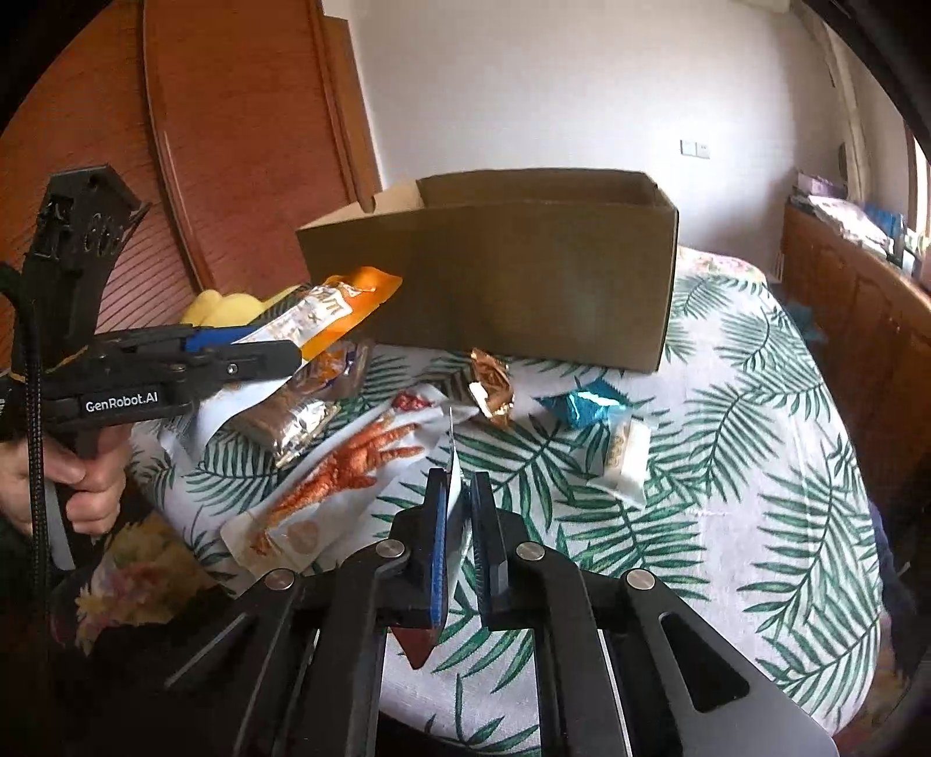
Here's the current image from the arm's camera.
> Could you estimate how far the box @ x=557, y=264 is from the camera? Round it.
8 inches, roughly.
> ok so the gold wrapper @ x=493, y=392 and the white packet @ x=321, y=500, which one is further away from the camera in this shot
The gold wrapper is deeper.
> Would the blue wrapper @ x=589, y=403 make it through a 2 inches-wide passage? True or false?
true
> Tell me how far it is between the box @ x=557, y=264 and the blue wrapper @ x=589, y=403. Round it.
Around 4 inches, point to point.
